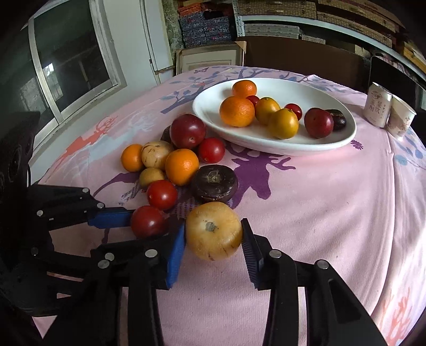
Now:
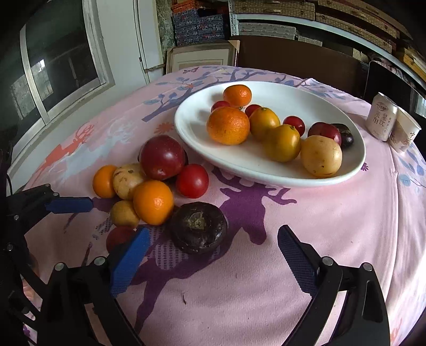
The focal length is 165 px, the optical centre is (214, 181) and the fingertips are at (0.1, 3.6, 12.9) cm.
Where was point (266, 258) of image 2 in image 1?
[271, 209]
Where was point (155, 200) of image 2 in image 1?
[184, 162]
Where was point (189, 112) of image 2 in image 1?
[204, 102]
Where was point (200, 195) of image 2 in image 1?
[217, 160]
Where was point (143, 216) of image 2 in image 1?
[173, 176]
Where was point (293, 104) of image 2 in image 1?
[293, 96]
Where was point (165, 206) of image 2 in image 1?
[192, 167]
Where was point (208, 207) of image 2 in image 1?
[223, 167]
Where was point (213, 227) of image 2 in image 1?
[227, 180]
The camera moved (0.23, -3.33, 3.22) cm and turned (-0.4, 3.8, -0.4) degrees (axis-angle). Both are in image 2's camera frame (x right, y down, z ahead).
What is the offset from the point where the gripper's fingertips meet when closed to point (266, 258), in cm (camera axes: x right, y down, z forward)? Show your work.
Match in image 1: (271, 209)
Lens distortion: too large to triangulate
Estimated depth ≈ 11.0 cm
Right of the camera ≈ 4.0 cm
Down from the camera ≈ 5.8 cm
Offset = (right, down, depth) − fingertips = (4.0, 5.8, 11.0) − (0.1, 3.6, 12.9) = (3.9, 2.2, -1.9) cm
Between the fingers? maybe
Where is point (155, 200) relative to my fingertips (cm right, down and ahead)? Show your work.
Match in image 1: (184, 162)
Lens distortion: small
Without the rotation = (184, 162) rotated by (0.4, -3.8, 0.4) degrees = (173, 160)
Parallax in y = 160 − 200 = -40 px
Pixels from centre = 160 − 181 = -21 px
Depth = (focal length × move down − pixels from centre × move ahead) ÷ parallax = (165 × (-3.33) − (-21) × 3.22) ÷ (-40) = (-549.45 − (-67.62)) ÷ (-40) = -481.83 ÷ (-40) = 12.0 cm
Right of the camera ≈ -4.5 cm
Down from the camera ≈ 1.4 cm
Offset = (right, down, depth) − fingertips = (-4.5, 1.4, 12.0) − (0.1, 3.6, 12.9) = (-4.6, -2.2, -0.9) cm
Between the fingers? no
